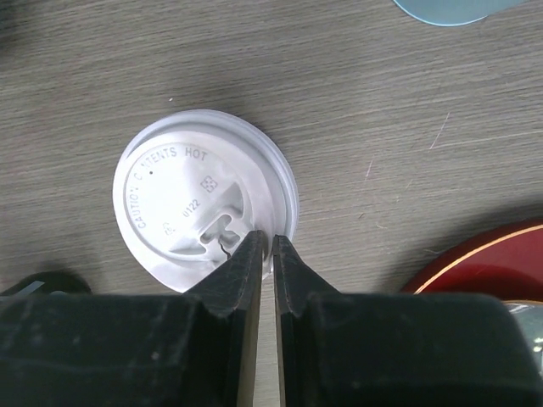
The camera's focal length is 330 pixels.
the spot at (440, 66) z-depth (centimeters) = 22
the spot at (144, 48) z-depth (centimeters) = 22
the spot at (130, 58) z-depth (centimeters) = 22
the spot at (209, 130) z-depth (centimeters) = 14
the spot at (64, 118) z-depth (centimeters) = 24
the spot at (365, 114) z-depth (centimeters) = 23
